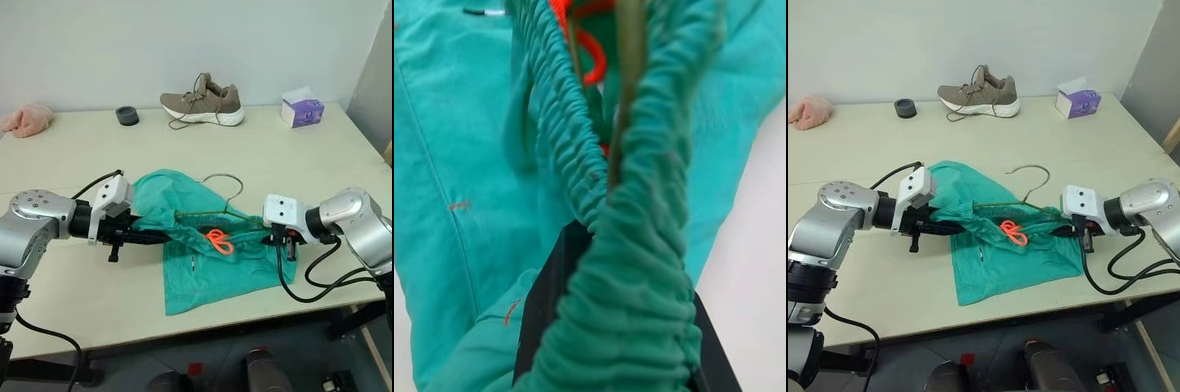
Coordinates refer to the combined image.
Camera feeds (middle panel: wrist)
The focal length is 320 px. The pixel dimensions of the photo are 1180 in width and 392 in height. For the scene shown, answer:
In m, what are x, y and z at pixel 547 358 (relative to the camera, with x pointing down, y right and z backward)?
(0.029, -0.008, -0.057)

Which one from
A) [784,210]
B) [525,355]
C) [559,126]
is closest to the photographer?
[525,355]

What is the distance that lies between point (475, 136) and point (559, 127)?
0.073 metres

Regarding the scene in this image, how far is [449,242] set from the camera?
0.445 feet

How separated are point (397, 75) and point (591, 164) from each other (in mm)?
132

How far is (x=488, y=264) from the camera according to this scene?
0.136 m

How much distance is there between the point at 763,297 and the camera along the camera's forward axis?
0.600 feet

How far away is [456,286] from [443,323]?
0.015 metres

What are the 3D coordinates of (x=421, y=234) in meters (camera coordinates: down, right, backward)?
(0.017, -0.073, -0.134)

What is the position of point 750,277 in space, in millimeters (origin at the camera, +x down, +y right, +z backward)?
(45, 88, -183)

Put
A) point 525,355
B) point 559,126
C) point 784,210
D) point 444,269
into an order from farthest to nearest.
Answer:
point 784,210 → point 444,269 → point 559,126 → point 525,355

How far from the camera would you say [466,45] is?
0.158 meters

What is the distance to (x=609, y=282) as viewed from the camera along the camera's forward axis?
6.1cm

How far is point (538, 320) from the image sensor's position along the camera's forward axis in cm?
6.5

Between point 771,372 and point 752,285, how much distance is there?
0.045 meters

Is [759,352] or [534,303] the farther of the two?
[759,352]

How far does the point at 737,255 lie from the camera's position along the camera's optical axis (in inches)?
7.22

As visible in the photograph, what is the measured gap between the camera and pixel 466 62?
15.7 centimetres

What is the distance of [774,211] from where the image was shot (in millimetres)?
193

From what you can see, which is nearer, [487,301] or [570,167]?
[570,167]

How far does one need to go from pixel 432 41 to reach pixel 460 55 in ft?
0.057

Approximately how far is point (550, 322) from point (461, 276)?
8.5 cm
